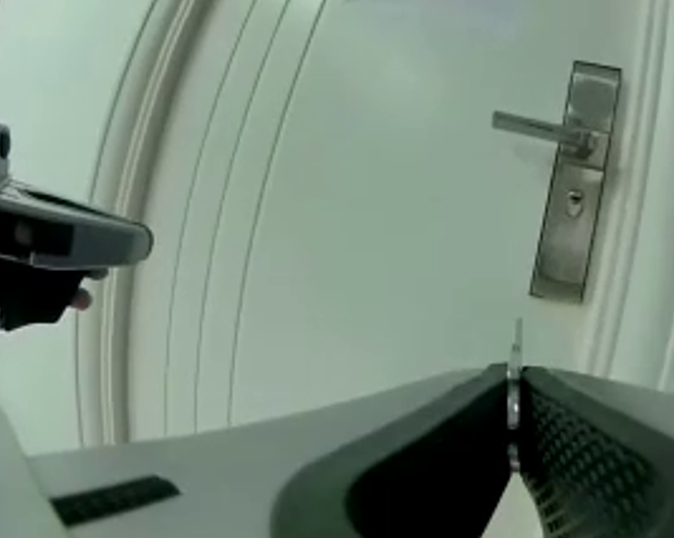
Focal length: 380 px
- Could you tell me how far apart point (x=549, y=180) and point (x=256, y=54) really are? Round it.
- 0.55 metres
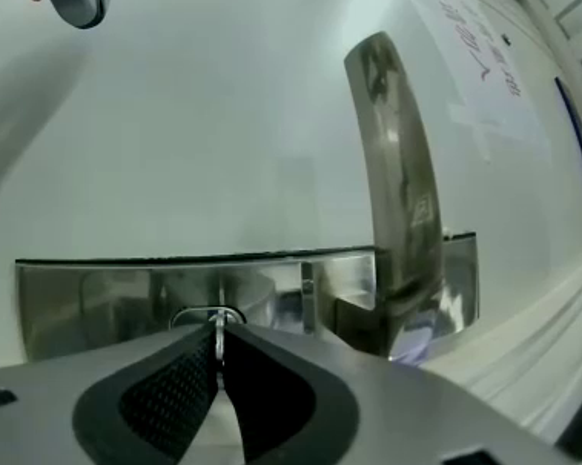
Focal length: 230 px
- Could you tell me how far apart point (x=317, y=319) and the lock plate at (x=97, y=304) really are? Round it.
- 0.13 metres
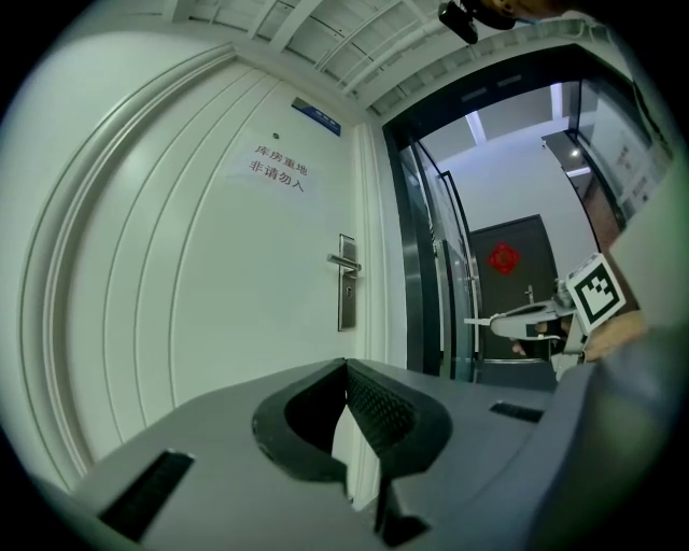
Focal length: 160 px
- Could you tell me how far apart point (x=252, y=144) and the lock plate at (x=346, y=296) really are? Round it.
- 0.60 metres
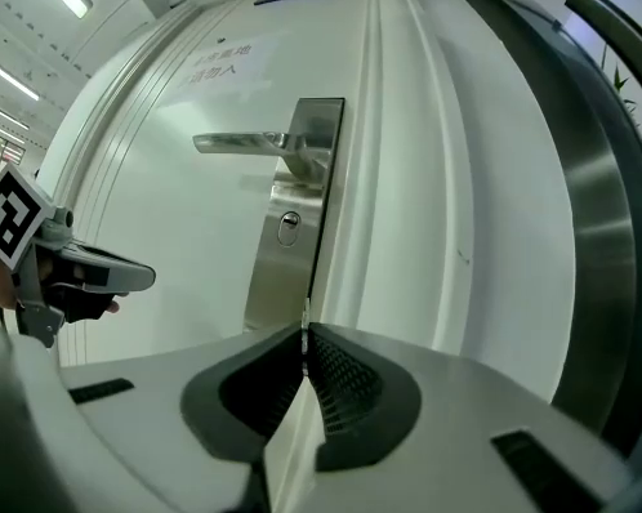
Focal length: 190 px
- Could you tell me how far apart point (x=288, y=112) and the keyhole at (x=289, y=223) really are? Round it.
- 0.18 metres
